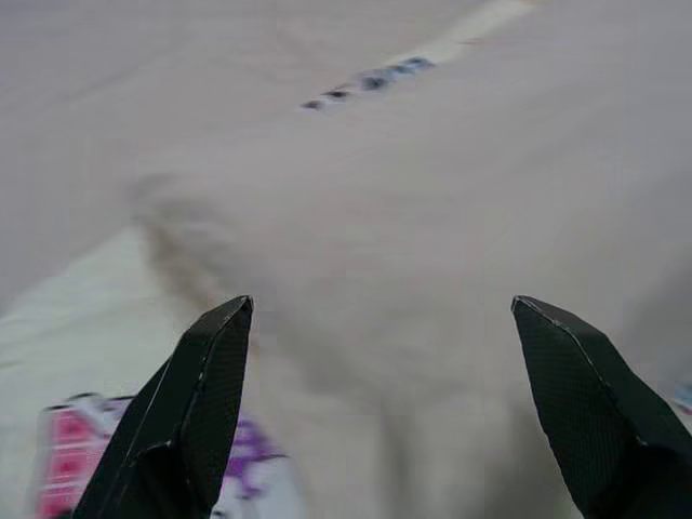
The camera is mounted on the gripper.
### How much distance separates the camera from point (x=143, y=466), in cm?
Around 6.4 cm

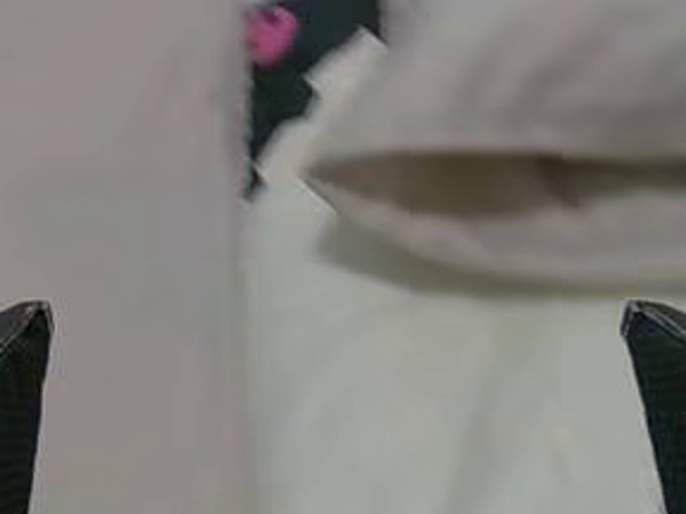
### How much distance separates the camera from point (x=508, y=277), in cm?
Around 45.0 cm

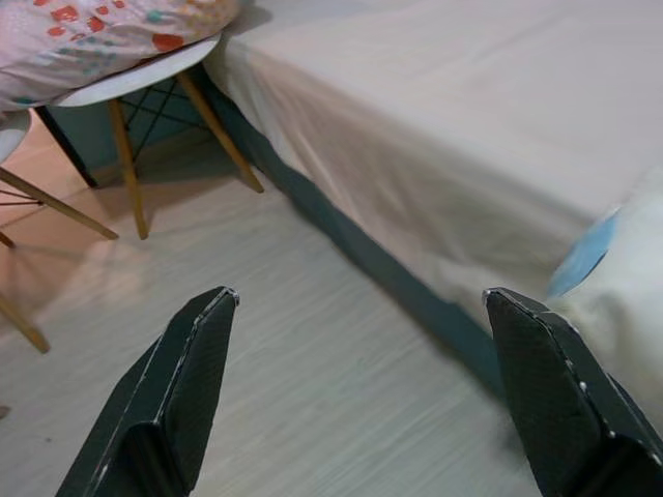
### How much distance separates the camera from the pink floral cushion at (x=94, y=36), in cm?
Around 84.2 cm

